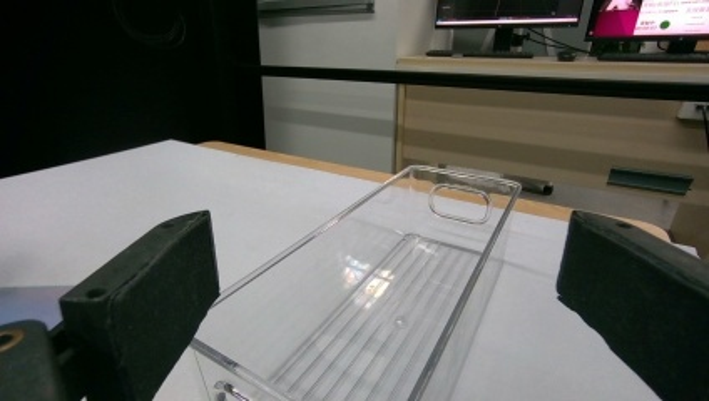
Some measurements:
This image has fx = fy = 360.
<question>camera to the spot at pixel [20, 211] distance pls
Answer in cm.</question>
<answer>41.4 centimetres</answer>
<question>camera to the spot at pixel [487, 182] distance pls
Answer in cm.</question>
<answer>30.5 centimetres</answer>
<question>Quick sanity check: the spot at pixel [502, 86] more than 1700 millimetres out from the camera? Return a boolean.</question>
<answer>False</answer>
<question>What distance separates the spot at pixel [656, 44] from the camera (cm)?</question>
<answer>136.8 centimetres</answer>
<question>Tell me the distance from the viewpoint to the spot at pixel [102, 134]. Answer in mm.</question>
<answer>1264 millimetres</answer>
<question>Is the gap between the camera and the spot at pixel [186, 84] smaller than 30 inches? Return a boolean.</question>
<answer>False</answer>
